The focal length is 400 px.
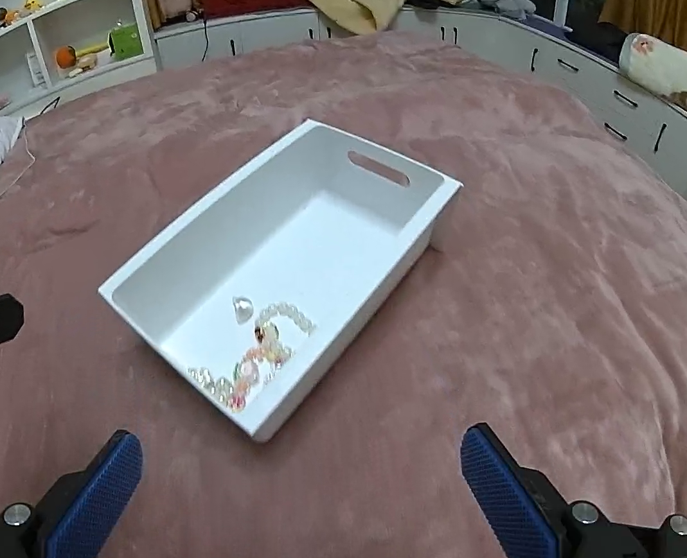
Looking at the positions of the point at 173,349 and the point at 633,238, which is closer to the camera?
the point at 173,349

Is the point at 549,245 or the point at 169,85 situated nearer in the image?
the point at 549,245

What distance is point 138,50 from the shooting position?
1.022 meters

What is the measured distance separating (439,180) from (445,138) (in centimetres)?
26.4

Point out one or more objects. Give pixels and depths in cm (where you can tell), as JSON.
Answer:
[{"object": "small clear heart charm", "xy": [242, 308]}, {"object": "coloured bead bracelet", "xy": [249, 371]}, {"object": "white bead bracelet", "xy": [290, 316]}, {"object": "white rectangular tray", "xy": [149, 268], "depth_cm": 30.8}]

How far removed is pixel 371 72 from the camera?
85.5 cm

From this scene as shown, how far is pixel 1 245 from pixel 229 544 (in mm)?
544

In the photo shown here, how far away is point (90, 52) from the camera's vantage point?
0.991 metres

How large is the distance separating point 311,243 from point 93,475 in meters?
0.377

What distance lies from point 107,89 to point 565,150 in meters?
1.237

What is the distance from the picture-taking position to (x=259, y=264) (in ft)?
1.378

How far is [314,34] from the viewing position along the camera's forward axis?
4.957 feet

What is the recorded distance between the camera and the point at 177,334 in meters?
0.367

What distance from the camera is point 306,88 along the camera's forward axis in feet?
2.598

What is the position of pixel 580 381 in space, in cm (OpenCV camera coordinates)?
(23.3, 9.2, 32.4)

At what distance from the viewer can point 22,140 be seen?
79.8 cm

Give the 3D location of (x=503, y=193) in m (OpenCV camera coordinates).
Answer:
(0.221, -0.120, 0.505)

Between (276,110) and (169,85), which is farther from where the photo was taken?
(169,85)
